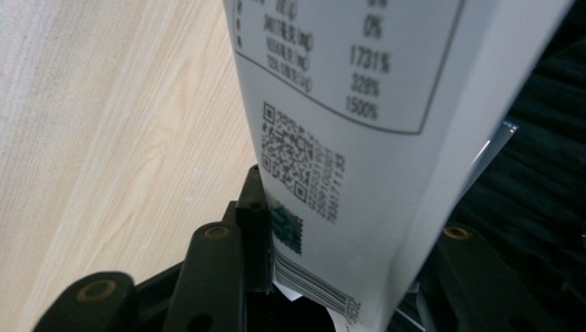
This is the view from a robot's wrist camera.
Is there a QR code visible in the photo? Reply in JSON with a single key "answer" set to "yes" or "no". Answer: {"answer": "yes"}
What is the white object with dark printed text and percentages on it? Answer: It is a white package with a printed nutrition table.
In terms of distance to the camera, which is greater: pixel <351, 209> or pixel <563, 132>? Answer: pixel <563, 132>
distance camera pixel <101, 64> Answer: about 18.2 centimeters
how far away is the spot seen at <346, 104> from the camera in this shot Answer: about 5.3 centimeters
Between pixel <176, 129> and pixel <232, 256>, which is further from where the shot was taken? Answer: pixel <176, 129>
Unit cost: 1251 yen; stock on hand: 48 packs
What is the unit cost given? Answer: 1251 yen
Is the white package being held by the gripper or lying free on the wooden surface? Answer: It is being held between the gripper's black fingers.
